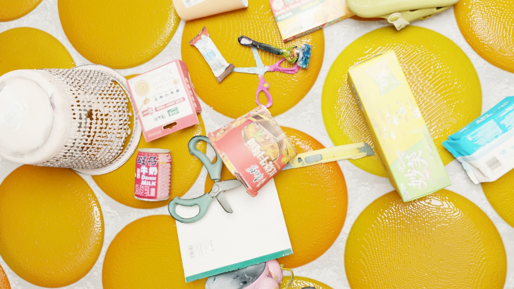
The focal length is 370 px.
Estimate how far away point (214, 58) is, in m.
0.68
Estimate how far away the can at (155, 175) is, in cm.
70.5
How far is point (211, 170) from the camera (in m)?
0.68
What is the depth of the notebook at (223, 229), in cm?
68.4
